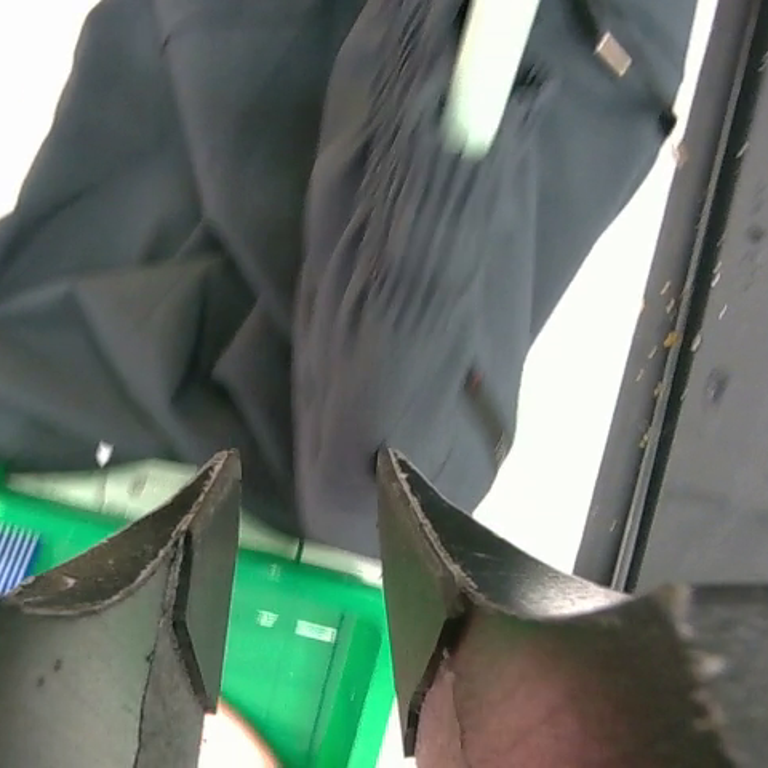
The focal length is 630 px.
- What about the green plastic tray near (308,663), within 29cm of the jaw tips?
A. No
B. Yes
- B. Yes
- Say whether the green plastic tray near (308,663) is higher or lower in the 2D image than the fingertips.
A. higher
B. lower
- B. lower
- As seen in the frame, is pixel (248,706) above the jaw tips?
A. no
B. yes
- A. no
